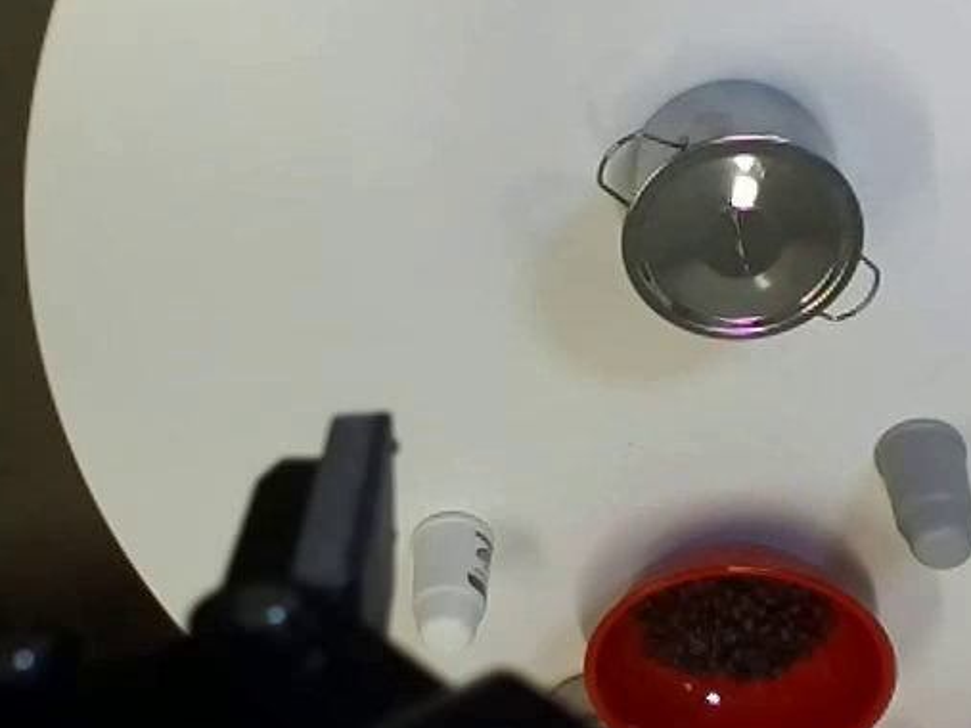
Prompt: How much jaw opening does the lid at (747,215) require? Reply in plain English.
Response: About 9.7 cm across.

